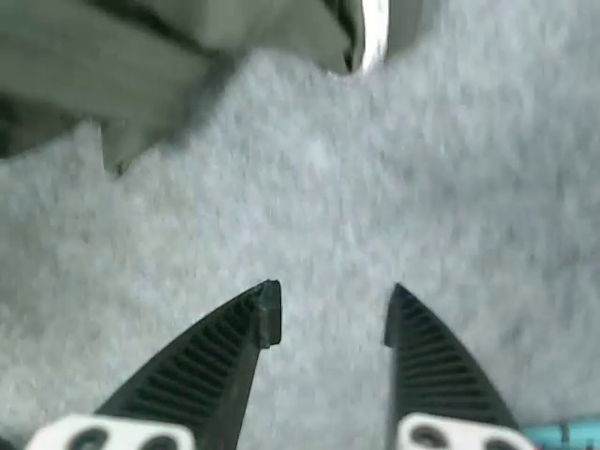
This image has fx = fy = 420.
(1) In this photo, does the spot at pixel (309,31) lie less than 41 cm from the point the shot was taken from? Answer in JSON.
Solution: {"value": true}
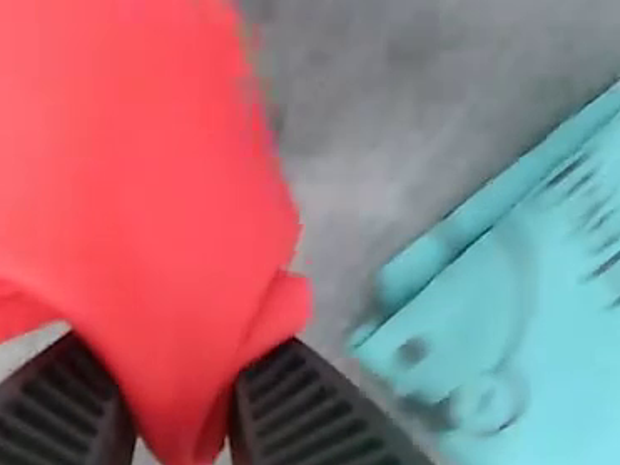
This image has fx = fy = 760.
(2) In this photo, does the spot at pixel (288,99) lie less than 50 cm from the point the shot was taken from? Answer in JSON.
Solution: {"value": true}
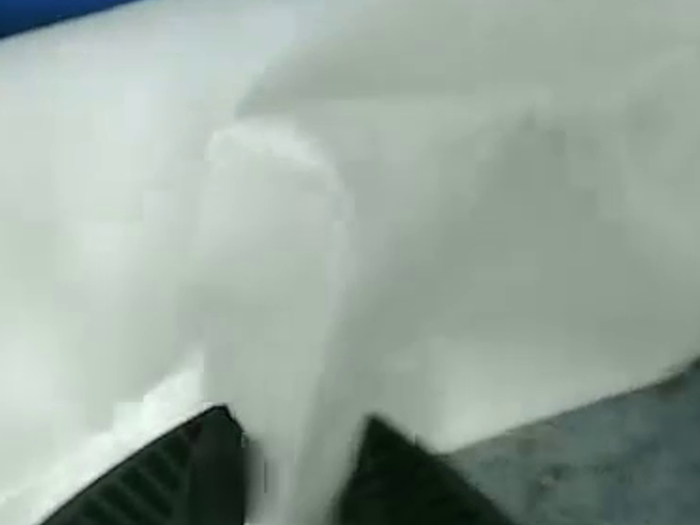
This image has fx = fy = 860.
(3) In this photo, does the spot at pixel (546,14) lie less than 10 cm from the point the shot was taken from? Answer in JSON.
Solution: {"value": false}
